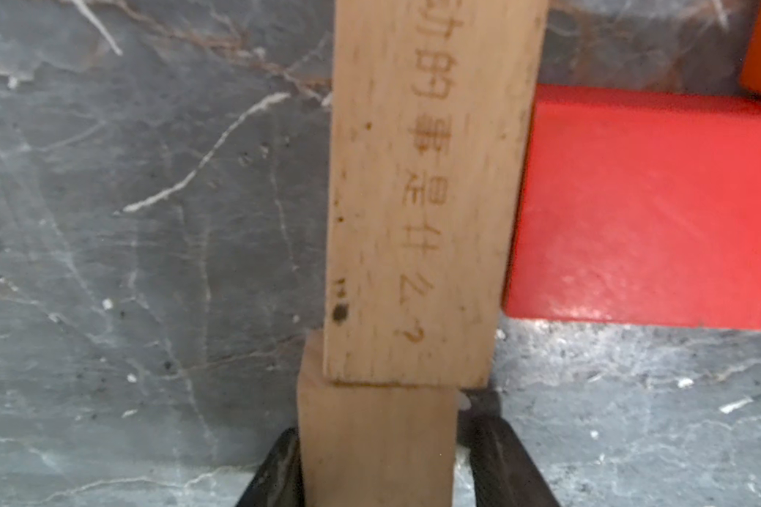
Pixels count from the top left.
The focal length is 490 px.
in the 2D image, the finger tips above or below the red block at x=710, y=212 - Below.
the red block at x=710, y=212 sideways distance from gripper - Right by 1.6 inches.
